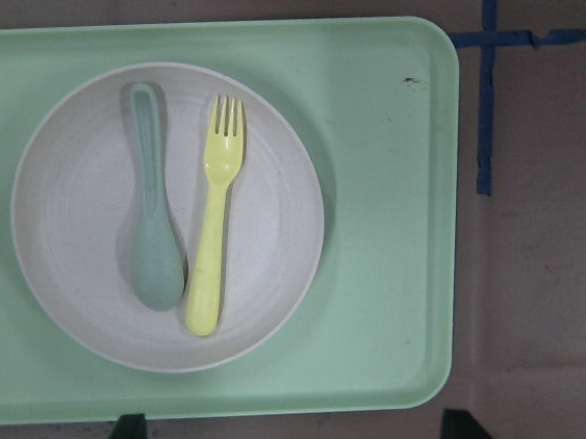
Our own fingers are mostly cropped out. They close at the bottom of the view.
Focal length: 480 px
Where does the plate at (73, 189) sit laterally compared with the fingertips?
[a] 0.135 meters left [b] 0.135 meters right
a

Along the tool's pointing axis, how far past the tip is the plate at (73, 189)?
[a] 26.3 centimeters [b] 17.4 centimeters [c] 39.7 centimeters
b

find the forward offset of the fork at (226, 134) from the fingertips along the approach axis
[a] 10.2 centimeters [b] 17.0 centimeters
b

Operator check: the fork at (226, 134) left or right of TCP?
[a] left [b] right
a

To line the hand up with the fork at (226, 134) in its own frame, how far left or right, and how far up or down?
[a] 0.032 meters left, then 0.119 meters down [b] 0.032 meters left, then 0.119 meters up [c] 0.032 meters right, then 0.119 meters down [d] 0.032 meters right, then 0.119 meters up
b

